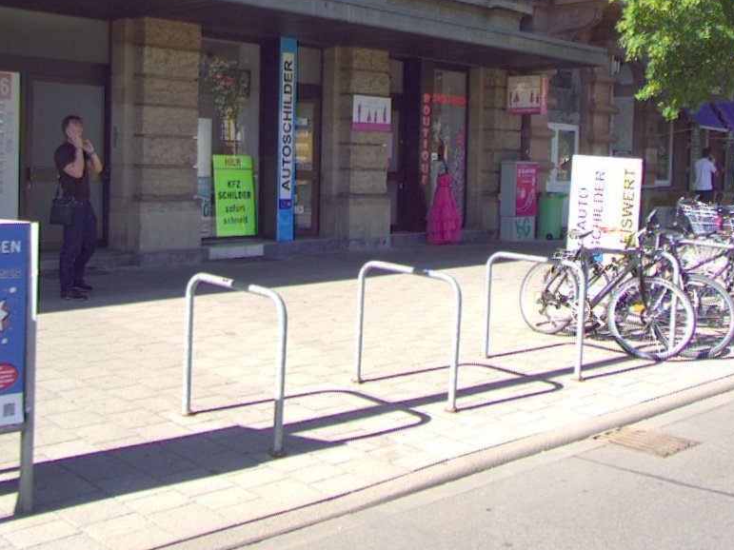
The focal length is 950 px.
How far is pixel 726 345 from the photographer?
27.8 feet

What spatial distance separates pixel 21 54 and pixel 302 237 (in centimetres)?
498

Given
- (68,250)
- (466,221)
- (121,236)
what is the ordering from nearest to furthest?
(68,250) < (121,236) < (466,221)

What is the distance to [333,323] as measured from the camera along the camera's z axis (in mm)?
8717

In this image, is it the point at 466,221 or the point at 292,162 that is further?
the point at 466,221

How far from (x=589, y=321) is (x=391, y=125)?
7844 mm

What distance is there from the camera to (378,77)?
14920mm

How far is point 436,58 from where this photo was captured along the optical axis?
1663 cm

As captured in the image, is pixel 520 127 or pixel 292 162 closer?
pixel 292 162

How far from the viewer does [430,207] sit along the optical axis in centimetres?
1628

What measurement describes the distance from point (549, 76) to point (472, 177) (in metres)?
2.67

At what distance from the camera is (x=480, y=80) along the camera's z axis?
17576 mm

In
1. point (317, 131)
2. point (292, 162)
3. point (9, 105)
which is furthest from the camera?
point (317, 131)

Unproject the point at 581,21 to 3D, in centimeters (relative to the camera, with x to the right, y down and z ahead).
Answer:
(407, -469, 1830)

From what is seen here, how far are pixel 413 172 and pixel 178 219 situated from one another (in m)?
5.42

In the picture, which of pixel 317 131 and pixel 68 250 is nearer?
pixel 68 250

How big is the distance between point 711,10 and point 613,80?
21.0ft

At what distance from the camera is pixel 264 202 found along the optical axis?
1390cm

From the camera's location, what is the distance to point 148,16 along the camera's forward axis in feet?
37.7

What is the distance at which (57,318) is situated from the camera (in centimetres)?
815

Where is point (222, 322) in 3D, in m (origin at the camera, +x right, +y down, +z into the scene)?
(-1.30, 0.40, 8.42)

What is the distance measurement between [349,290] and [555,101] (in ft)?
32.0

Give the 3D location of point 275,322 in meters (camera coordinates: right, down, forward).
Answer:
(-0.83, 0.40, 8.55)
